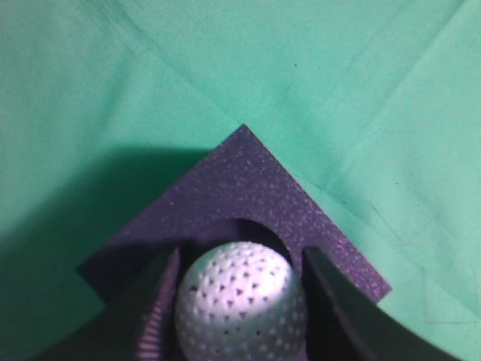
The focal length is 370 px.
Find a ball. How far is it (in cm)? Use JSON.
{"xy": [240, 304], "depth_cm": 9.4}
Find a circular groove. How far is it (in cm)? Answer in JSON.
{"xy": [244, 226], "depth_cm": 13.1}
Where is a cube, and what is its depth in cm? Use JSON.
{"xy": [248, 181], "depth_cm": 13.4}
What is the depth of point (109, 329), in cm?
7.2
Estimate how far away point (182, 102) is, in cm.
22.3
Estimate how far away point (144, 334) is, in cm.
7.1
